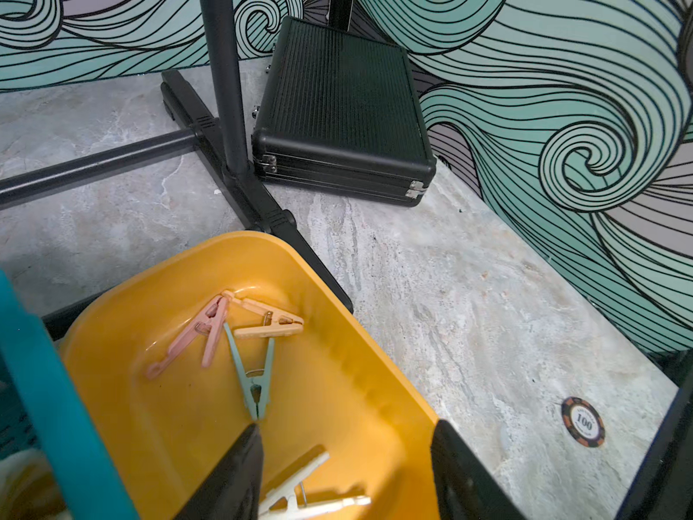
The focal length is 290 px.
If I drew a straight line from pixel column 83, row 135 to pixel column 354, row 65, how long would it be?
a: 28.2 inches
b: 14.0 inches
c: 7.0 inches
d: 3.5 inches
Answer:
b
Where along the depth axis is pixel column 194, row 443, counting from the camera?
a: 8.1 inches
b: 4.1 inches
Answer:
a
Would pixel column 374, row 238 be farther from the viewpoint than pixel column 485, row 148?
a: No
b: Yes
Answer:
a
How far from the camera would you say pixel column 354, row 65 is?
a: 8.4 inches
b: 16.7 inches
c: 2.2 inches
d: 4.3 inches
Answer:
b
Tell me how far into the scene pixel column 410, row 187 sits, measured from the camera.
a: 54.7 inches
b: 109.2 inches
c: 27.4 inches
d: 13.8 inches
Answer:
d
